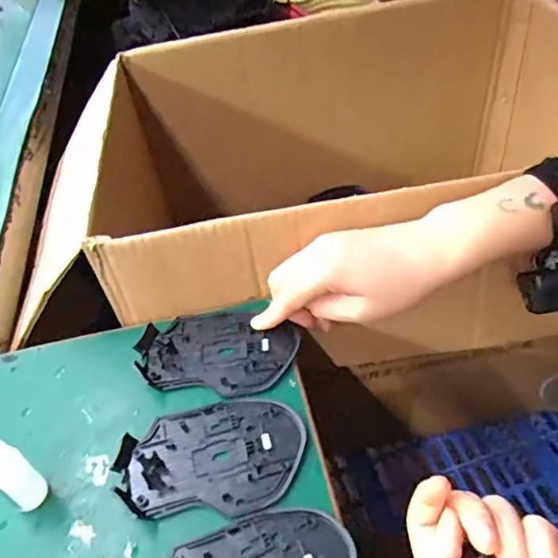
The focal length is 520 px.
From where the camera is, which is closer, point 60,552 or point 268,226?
point 60,552

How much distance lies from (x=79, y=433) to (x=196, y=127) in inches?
18.93

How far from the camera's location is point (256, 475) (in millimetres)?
318

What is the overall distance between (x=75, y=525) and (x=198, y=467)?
0.079 m

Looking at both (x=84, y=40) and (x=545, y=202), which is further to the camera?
(x=84, y=40)

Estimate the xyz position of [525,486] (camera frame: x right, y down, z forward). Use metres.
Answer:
(0.300, 0.252, 0.635)

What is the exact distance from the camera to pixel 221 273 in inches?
16.12

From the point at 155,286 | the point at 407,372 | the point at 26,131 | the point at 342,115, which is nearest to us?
the point at 155,286

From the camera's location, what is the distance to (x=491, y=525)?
10.43 inches

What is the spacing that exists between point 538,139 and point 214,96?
468 millimetres

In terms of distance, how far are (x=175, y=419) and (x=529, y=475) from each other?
50.1cm

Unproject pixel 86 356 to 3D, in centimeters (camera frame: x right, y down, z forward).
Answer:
(-15.0, 6.0, 40.6)

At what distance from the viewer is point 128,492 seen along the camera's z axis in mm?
317

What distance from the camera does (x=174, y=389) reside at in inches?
14.51

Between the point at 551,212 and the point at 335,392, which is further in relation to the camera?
the point at 335,392

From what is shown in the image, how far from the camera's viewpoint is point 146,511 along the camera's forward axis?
0.310 metres

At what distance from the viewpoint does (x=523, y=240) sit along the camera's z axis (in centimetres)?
33.3

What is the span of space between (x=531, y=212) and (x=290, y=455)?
215 mm

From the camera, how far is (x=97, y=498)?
1.053ft

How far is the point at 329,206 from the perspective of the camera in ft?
1.248

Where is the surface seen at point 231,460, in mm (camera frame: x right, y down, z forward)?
(-30, 114, 327)

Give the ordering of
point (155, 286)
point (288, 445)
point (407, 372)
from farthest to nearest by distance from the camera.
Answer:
point (407, 372) → point (155, 286) → point (288, 445)

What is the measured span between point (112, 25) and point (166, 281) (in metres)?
1.058
